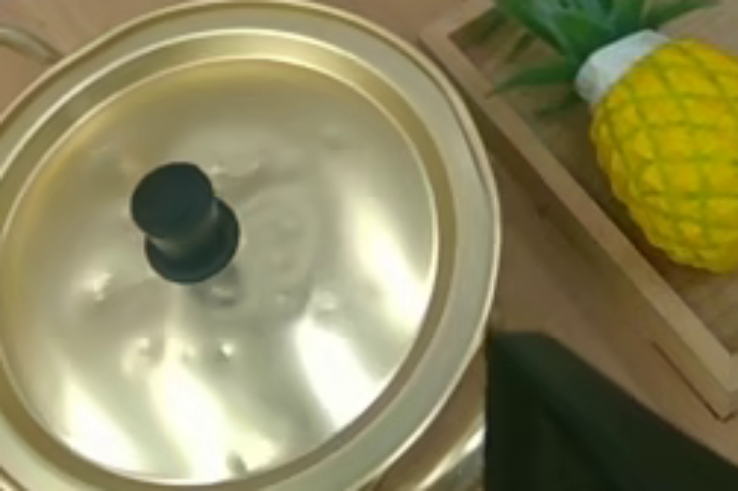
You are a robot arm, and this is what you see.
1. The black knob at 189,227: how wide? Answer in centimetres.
2.5 centimetres
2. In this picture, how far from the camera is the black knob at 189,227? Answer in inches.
11.9 inches
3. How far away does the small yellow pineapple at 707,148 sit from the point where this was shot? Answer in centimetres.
31.8 centimetres
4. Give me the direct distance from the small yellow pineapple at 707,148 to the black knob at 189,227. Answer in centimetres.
14.5 centimetres
